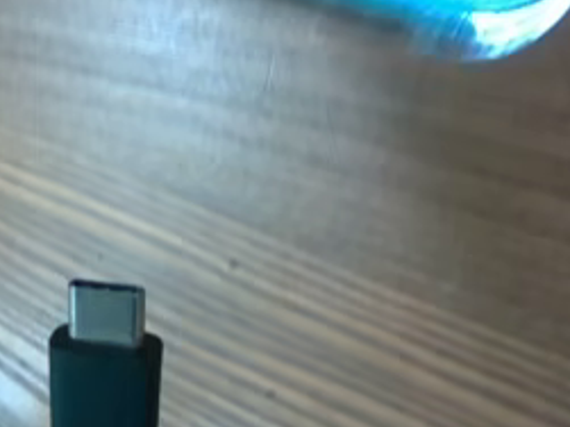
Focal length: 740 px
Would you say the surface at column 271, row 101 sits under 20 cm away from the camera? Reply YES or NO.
NO

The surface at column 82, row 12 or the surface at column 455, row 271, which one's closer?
The surface at column 455, row 271

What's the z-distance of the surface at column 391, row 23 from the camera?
28.8 cm

